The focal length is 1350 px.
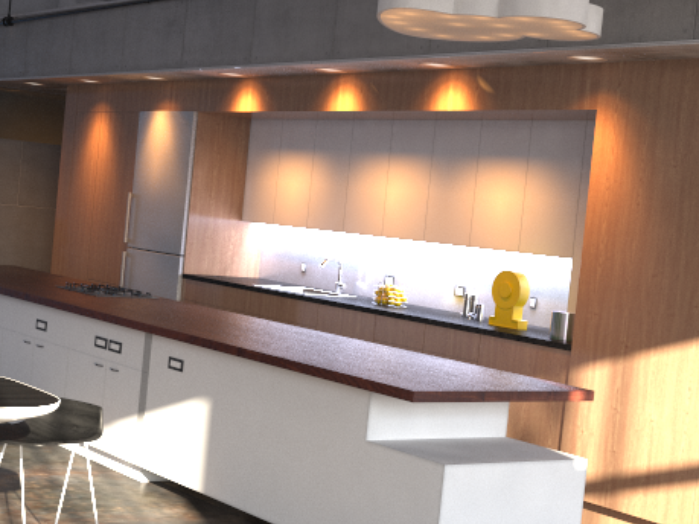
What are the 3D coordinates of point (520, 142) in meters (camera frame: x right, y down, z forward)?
(1.16, -0.81, 9.26)

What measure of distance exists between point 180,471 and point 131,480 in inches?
23.1

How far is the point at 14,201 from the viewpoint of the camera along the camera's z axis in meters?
14.4

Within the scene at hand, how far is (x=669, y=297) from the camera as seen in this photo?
24.7 feet

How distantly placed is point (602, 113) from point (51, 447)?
405 centimetres

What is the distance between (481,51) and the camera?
8.10 meters

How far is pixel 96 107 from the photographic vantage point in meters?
13.0

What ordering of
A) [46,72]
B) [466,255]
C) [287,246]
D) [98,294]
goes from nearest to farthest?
1. [98,294]
2. [466,255]
3. [287,246]
4. [46,72]

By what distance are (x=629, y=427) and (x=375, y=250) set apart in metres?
3.53

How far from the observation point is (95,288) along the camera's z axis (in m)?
9.39

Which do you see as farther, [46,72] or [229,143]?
[46,72]

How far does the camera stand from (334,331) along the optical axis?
32.4 ft

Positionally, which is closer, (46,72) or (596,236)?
(596,236)

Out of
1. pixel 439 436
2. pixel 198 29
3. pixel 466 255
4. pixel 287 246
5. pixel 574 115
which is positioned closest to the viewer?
pixel 439 436

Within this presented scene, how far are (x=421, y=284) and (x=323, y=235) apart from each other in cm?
131

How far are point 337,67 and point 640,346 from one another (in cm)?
319

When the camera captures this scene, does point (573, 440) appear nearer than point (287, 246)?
Yes

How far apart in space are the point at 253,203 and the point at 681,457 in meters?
5.32

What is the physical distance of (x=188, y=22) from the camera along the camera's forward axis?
35.4 feet

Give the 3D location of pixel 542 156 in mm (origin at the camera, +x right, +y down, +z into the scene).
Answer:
(1286, -706, 9085)

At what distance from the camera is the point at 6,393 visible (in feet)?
15.3

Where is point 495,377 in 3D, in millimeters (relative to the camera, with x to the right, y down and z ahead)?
(715, 564, 6657)

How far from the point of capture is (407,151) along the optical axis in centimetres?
1018
